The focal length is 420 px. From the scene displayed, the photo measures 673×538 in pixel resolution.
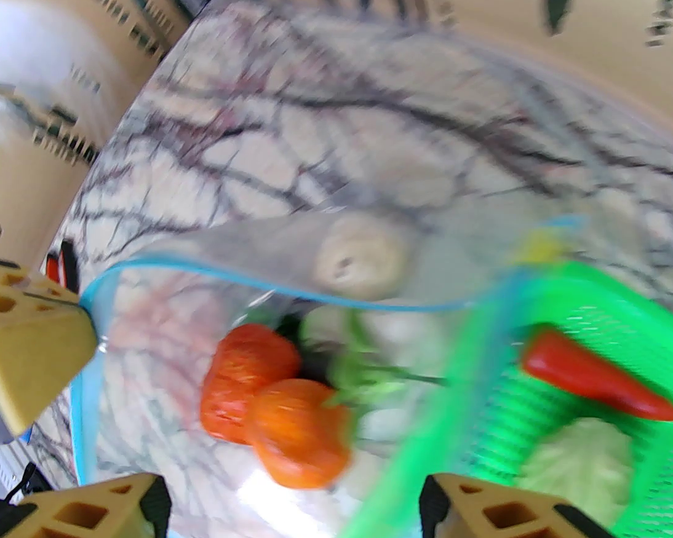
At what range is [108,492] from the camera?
0.223 ft

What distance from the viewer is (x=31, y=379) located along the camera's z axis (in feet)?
0.268

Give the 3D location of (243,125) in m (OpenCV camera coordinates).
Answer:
(-0.098, -0.155, 0.418)

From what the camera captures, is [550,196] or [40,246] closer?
[550,196]

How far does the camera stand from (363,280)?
0.900 feet

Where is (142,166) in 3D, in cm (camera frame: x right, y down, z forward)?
(-23.1, -12.4, 44.7)

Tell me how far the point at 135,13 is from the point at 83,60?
0.110 m

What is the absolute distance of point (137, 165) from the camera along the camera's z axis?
0.449 meters

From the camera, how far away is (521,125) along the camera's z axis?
1.111 ft

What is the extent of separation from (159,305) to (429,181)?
11.35 inches

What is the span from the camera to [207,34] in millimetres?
477

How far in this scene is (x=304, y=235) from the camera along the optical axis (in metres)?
0.368

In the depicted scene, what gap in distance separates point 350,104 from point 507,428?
32.9 cm

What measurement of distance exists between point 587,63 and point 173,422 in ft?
1.817

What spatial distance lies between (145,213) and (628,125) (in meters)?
0.530

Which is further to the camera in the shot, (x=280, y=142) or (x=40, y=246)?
(x=40, y=246)

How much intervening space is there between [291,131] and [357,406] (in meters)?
0.290

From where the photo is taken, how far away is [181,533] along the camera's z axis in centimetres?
33.2

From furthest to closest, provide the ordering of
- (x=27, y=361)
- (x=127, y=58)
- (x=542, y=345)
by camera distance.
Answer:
(x=127, y=58) > (x=542, y=345) > (x=27, y=361)

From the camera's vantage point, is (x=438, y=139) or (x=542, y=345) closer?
(x=542, y=345)

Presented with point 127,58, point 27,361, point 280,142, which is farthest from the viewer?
point 127,58

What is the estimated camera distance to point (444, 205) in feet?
1.124

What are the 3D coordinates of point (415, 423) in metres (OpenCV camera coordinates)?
(0.046, 0.088, 0.221)
